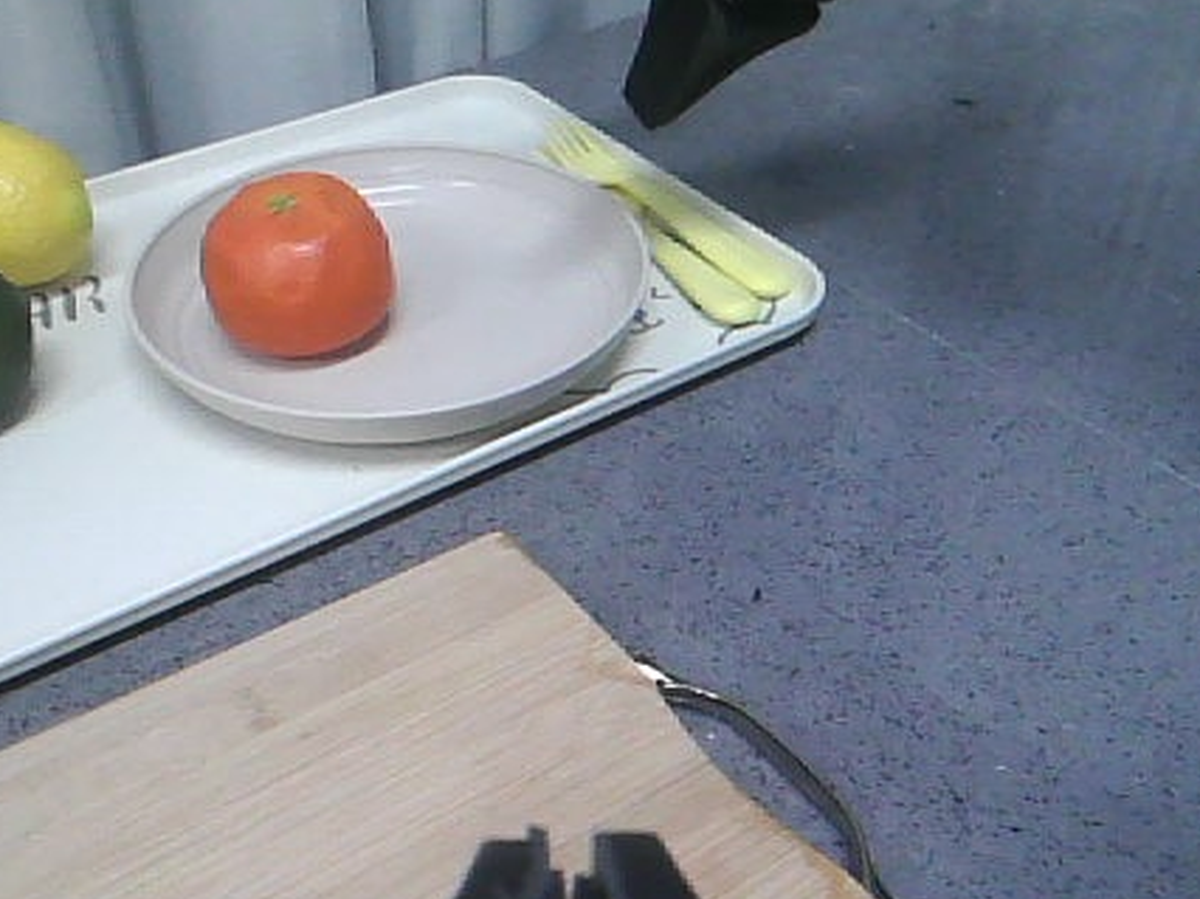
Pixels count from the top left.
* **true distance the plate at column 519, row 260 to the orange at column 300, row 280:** 123 millimeters
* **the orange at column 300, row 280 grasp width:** 67 millimeters
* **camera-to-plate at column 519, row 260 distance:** 582 millimeters
